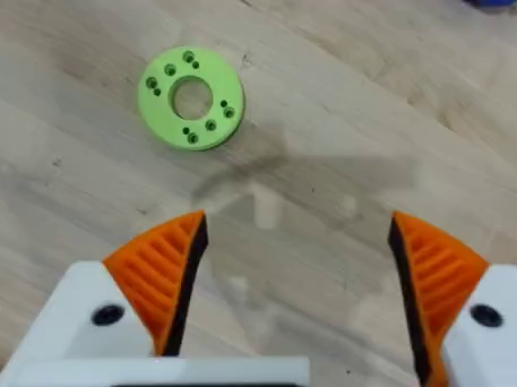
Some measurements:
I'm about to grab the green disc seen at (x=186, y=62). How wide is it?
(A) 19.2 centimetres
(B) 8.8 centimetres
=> B
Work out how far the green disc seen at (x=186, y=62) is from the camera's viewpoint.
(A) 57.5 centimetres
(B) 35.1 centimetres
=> B
